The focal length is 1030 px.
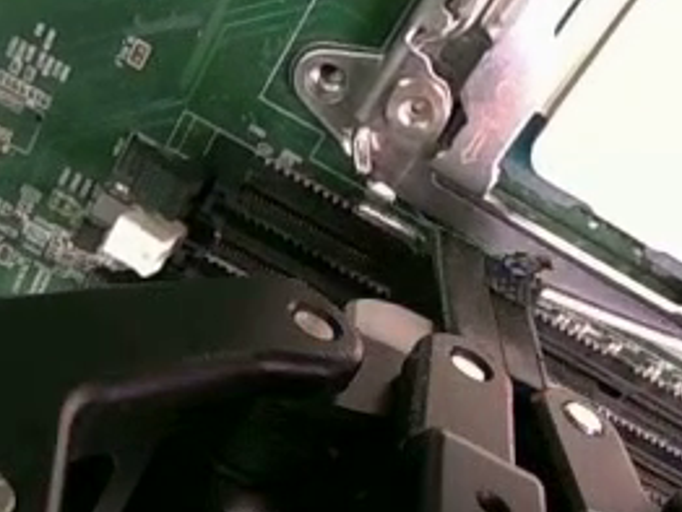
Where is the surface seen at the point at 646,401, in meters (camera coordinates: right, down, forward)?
(0.051, 0.024, 0.167)

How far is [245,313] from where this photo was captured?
0.11 meters

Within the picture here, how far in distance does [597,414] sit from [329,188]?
0.06 metres

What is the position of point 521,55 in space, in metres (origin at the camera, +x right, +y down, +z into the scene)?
(0.024, -0.026, 0.139)

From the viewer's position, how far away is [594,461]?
114 millimetres

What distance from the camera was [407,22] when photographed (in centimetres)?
14.2

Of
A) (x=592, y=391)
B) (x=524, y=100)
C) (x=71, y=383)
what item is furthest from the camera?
(x=592, y=391)

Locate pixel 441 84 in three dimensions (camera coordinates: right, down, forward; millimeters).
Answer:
(14, -23, 143)

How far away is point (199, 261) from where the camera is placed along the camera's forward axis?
0.16m

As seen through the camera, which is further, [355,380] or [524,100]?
[524,100]

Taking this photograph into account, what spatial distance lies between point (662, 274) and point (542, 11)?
0.153 ft

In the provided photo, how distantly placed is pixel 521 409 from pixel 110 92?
77 mm

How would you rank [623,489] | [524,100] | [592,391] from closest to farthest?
[623,489] → [524,100] → [592,391]

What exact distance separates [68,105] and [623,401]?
0.325 feet

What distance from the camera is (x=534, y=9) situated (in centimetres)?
13.6

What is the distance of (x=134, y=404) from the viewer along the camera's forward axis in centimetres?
8.9

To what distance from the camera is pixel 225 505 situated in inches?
4.15

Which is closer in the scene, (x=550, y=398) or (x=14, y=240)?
(x=550, y=398)

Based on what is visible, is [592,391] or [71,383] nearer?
[71,383]

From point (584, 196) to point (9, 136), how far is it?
0.09m

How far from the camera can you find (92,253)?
0.553 feet

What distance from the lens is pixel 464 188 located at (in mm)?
153
